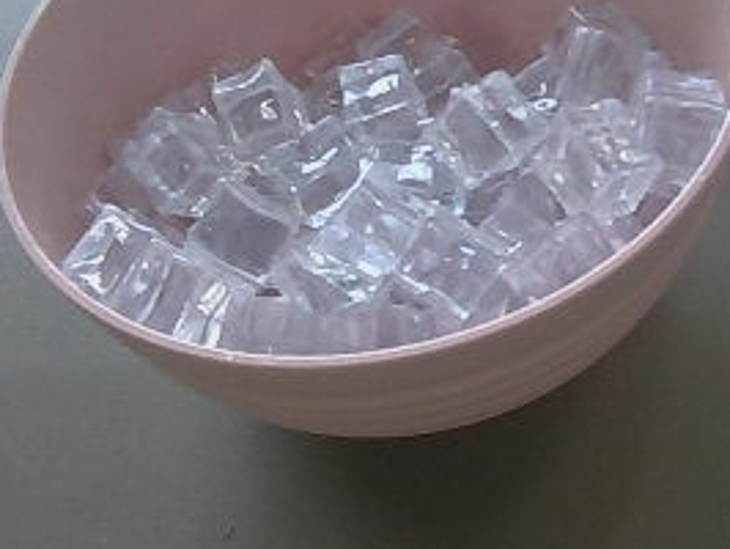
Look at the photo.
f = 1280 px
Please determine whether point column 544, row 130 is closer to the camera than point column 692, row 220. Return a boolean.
false
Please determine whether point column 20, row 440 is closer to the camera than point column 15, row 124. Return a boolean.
false
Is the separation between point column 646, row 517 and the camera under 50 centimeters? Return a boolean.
true
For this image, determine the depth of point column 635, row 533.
~34.0 centimeters
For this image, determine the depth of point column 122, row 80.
~37.3 centimeters
